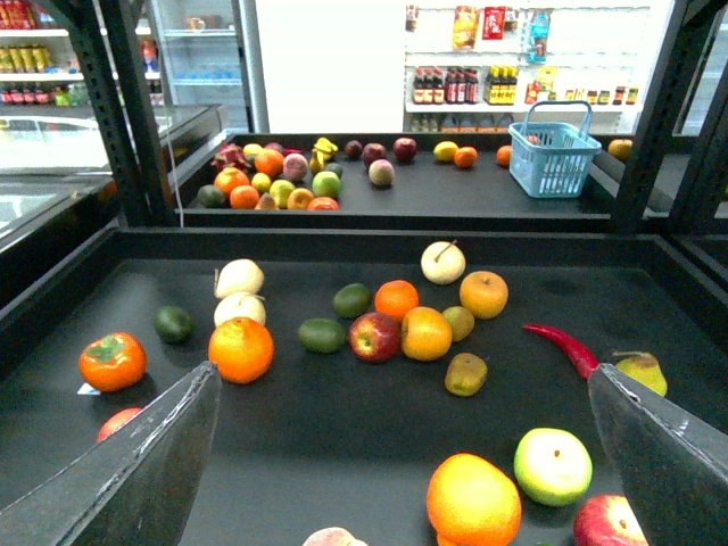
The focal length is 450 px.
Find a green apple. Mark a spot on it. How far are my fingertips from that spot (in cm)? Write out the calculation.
Where the fingertips would meet: pixel (399, 380), depth ~ 10.0 cm
Green apple: pixel (552, 464), depth ~ 51.2 cm
Ahead = object depth - fingertip depth = 51.2 - 10.0 = 41.2 cm
Right of the fingertips ~ 20.6 cm
Down from the fingertips ~ 19.0 cm
Distance = sqrt(ahead**2 + right**2 + down**2) = sqrt(41.2**2 + 20.6**2 + 19.0**2) = 49.8 cm
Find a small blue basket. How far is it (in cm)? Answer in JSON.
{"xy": [554, 158], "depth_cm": 140.6}
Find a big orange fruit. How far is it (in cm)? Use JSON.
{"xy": [241, 348], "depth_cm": 66.3}
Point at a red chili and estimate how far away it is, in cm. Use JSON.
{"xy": [563, 345], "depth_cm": 76.9}
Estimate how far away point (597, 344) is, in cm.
79.4
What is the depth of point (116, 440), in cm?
7.1
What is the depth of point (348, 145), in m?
1.889
